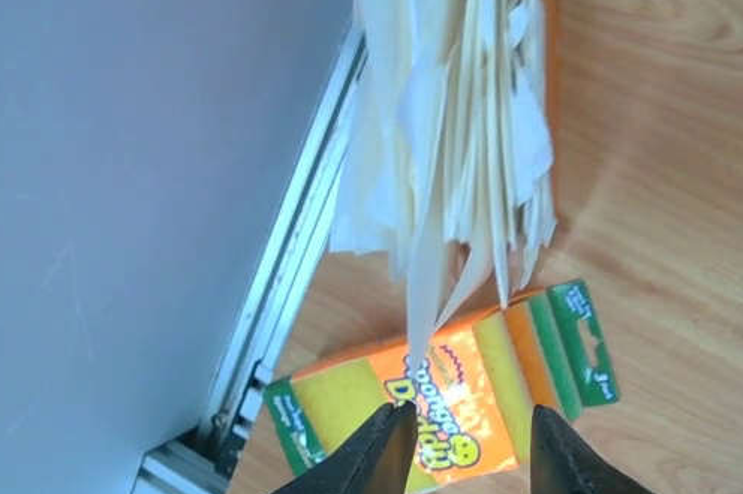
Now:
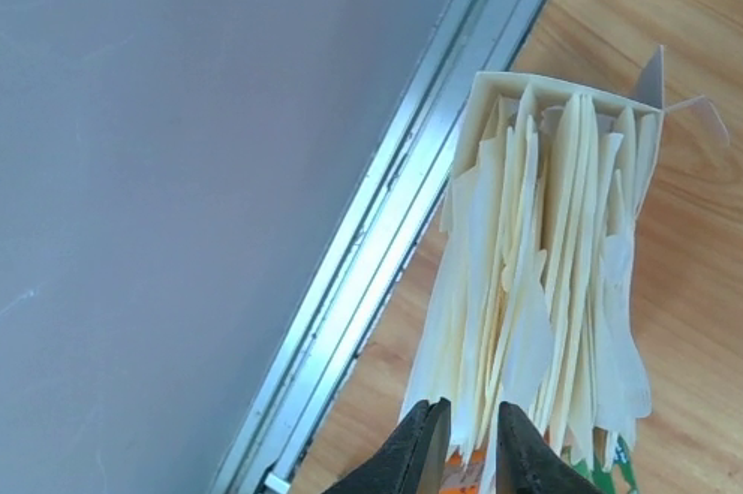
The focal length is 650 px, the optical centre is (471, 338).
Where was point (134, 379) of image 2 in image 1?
[101, 226]
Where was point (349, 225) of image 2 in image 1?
[321, 118]
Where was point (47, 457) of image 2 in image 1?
[17, 285]
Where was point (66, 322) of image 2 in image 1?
[17, 130]
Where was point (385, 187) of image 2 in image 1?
[351, 76]
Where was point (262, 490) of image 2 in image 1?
[253, 383]
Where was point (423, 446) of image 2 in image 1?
on the gripper
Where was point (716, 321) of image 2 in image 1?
[668, 161]
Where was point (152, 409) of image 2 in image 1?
[127, 270]
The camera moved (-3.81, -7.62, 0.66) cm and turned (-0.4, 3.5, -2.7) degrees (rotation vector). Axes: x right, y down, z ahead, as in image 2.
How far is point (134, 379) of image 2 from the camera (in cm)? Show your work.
Same point in image 1: (101, 226)
Lens distortion: small
With the camera's turn undone = (101, 226) rotated by (0.4, -3.5, 2.7) degrees = (52, 198)
Parallax in y = 198 - 379 = -181 px
Pixels from centre = 198 - 338 = -140 px
Depth = (focal length * move down - pixels from centre * move ahead) / parallax = (650 * (-7.62) - (-140) * 0.66) / (-181) = (-4953 - (-92.4)) / (-181) = -4860.6 / (-181) = 26.9 cm
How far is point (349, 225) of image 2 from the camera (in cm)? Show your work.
Same point in image 1: (321, 118)
Lens distortion: small
With the camera's turn undone = (321, 118) rotated by (0.4, -3.5, 2.7) degrees = (289, 102)
Parallax in y = 102 - 225 = -123 px
Pixels from centre = 102 - 338 = -236 px
Depth = (focal length * move down - pixels from centre * move ahead) / parallax = (650 * (-7.62) - (-236) * 0.66) / (-123) = (-4953 - (-155.76)) / (-123) = -4797.24 / (-123) = 39.0 cm
